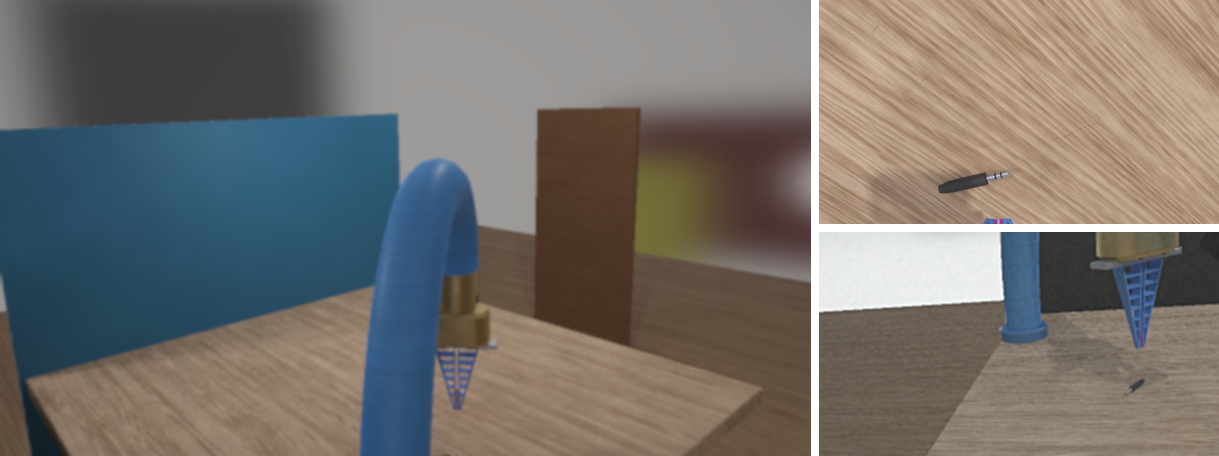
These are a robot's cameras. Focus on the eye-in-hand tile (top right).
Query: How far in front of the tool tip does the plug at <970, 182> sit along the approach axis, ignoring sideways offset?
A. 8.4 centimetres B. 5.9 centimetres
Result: B. 5.9 centimetres
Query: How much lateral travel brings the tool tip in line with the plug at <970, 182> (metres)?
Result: Left 0.018 metres
